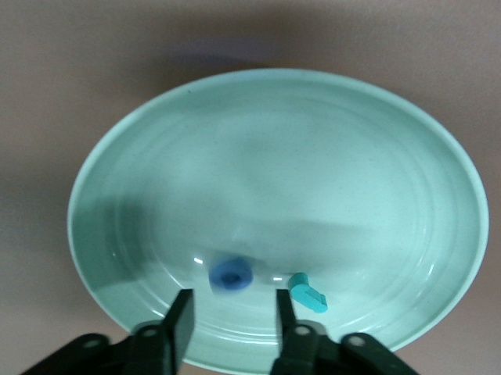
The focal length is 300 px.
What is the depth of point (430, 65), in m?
0.121
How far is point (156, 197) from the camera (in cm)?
15.2
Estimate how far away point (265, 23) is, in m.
0.115
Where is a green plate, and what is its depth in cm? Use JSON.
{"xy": [275, 212], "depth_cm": 15.7}
